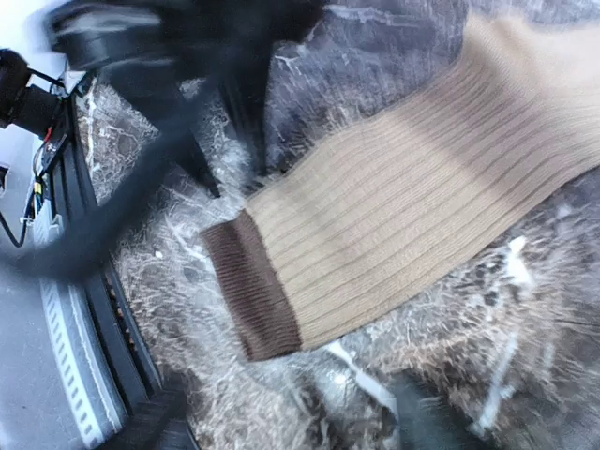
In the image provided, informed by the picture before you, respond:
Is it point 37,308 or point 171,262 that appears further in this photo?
point 37,308

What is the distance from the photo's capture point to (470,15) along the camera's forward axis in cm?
12.8

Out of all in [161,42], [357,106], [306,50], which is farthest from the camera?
[306,50]

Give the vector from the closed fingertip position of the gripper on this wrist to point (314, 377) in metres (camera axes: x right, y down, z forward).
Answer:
(0.009, 0.011, 0.029)

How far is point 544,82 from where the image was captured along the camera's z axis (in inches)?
4.04

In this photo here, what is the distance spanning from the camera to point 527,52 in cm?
10.5

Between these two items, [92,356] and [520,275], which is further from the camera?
[92,356]

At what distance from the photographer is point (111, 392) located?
17.5 cm

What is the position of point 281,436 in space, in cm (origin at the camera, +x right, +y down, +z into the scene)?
(-0.4, 9.3, 12.1)

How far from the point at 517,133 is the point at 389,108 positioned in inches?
2.34

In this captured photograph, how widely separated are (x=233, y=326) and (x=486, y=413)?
0.381 feet

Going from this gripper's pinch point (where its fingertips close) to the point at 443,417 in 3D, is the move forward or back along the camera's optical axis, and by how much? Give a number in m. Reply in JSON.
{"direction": "back", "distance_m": 0.032}

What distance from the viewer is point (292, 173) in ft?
0.503

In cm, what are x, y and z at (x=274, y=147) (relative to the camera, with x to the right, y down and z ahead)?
(-0.9, -4.0, 16.3)

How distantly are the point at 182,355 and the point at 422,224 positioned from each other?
0.136 meters

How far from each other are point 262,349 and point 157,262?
0.302 feet

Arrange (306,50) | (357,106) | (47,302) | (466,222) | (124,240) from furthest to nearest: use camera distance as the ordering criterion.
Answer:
(47,302), (124,240), (306,50), (357,106), (466,222)

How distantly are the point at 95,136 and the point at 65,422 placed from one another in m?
0.277

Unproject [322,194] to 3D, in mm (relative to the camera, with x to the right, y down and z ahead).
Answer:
(14, -14, 142)

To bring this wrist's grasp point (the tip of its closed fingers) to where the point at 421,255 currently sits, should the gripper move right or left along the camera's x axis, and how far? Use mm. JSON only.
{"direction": "right", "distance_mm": 49}

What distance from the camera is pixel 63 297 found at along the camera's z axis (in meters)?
0.229

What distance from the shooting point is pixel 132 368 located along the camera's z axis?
0.565ft

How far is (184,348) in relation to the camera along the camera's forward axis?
15.7 centimetres

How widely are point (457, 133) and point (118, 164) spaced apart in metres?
0.244

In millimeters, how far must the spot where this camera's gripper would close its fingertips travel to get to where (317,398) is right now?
34

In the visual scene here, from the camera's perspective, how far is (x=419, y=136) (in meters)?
0.128

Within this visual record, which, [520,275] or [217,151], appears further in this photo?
[217,151]
